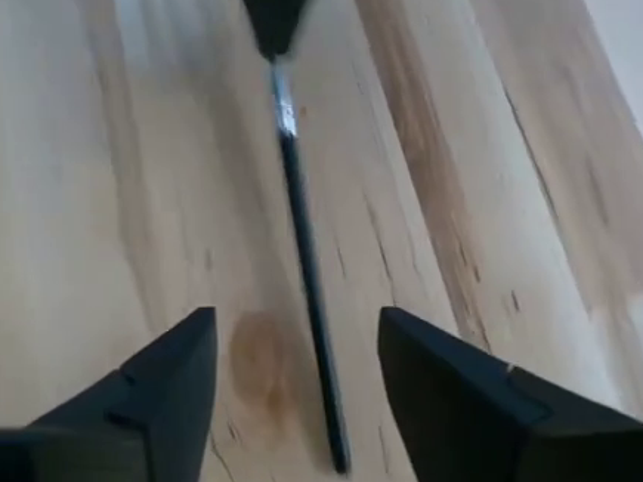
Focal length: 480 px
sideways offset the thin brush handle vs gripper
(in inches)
left 0.1

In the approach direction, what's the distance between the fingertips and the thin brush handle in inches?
3.0

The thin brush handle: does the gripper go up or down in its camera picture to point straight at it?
up

